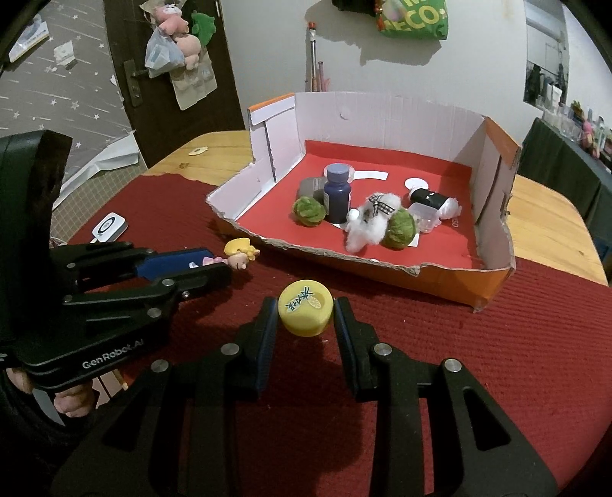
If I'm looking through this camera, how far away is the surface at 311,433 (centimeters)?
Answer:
11.5
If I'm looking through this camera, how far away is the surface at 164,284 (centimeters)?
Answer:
11.0
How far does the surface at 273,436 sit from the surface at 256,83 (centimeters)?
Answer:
167.8
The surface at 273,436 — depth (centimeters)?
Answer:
11.5
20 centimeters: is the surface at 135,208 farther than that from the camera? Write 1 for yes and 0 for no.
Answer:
1
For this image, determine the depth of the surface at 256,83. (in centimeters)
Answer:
127.3
